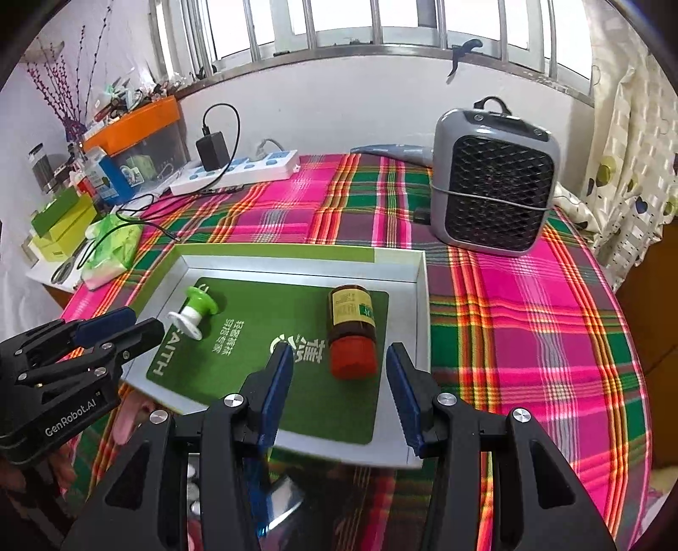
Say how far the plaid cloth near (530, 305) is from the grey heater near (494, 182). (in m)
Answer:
0.108 m
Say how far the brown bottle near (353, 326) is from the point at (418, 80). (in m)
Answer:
0.533 m
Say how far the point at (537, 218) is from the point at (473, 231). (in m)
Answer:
0.064 m
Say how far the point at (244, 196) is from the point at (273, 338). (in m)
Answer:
0.256 m
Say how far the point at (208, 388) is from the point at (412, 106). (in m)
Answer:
0.591 m
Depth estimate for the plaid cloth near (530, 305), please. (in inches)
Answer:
7.1 in
